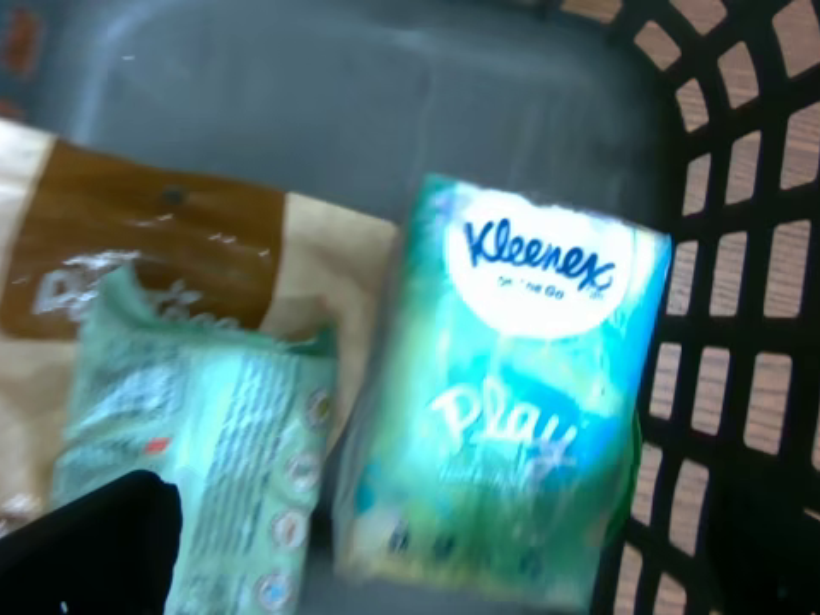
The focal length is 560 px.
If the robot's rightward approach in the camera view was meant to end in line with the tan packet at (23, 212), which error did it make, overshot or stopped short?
Overshot
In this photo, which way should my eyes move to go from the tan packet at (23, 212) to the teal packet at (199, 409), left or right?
Right
